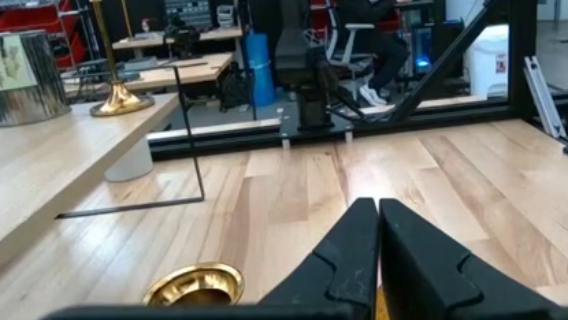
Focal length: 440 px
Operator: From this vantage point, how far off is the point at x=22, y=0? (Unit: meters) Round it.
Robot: Approx. 4.76 m
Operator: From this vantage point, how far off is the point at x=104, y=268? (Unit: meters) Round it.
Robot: Approx. 0.49 m
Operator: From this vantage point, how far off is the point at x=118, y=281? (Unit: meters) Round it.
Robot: Approx. 0.46 m
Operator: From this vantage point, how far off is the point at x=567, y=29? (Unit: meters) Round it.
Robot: Approx. 3.92 m
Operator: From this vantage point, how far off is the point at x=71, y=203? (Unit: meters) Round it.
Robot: Approx. 0.30 m
